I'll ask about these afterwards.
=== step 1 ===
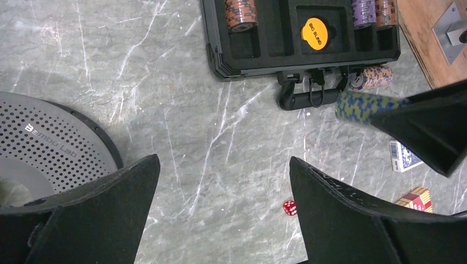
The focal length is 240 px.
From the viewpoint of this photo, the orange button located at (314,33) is 14.0 inches away.
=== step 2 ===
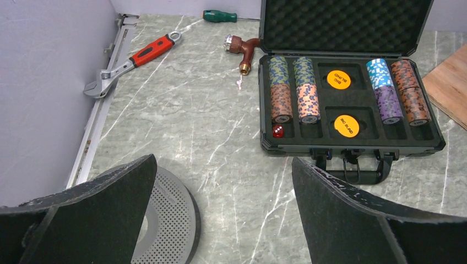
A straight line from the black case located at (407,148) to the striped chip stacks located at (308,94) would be 7.9 inches long.
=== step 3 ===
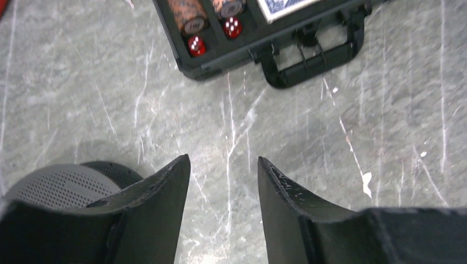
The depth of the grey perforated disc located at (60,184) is 11.1 inches.
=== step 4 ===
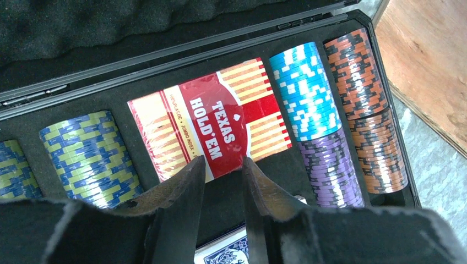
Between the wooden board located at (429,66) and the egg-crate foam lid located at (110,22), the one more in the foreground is the egg-crate foam lid.
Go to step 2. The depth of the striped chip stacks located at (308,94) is 17.5 inches.
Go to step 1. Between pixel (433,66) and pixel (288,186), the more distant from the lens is pixel (433,66).
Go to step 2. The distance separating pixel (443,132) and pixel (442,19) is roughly 12.1 inches.
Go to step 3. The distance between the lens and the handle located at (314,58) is 12.2 inches.
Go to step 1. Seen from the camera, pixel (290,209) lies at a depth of 15.1 inches.
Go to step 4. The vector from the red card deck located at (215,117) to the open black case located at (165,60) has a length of 1.9 inches.
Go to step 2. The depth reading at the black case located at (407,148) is 16.7 inches.
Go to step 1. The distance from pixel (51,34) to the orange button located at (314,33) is 13.4 inches.
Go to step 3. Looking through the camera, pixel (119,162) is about 13.7 inches away.
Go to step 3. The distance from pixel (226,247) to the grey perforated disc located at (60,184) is 8.9 inches.
